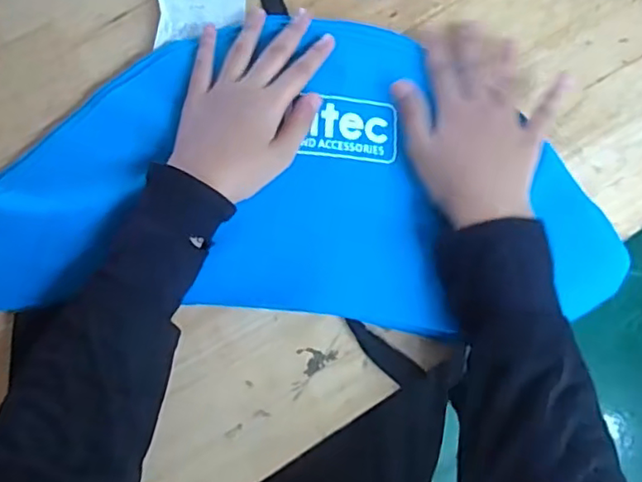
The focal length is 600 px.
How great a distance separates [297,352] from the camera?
44.3 cm

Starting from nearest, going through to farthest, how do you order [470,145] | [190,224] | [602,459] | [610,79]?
[602,459]
[190,224]
[470,145]
[610,79]

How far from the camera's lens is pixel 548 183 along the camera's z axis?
0.46 metres

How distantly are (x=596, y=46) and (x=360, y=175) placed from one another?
24.4 centimetres

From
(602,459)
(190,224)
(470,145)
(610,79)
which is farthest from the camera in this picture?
(610,79)

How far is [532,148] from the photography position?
0.45 meters

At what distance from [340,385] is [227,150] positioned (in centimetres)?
18.5

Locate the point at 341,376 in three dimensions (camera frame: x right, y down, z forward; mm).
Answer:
(14, 96, 442)

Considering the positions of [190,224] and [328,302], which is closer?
[190,224]

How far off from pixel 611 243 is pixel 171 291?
32.9 cm

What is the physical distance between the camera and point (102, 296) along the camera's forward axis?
378mm

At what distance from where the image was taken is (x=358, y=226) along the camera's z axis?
0.45 m

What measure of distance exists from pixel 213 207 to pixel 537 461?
24.7 centimetres

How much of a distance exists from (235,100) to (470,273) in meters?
0.21

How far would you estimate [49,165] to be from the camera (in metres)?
0.44

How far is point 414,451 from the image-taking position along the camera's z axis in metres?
0.55

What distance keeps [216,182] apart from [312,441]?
0.628ft

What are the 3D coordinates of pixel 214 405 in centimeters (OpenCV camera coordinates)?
(-7.6, 11.5, 42.8)

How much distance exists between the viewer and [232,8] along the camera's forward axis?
49.3cm

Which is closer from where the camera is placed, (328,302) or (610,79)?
(328,302)

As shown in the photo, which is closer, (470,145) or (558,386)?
(558,386)

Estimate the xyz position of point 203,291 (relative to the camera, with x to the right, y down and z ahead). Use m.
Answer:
(-0.085, 0.036, 0.433)

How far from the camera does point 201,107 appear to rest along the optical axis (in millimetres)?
438
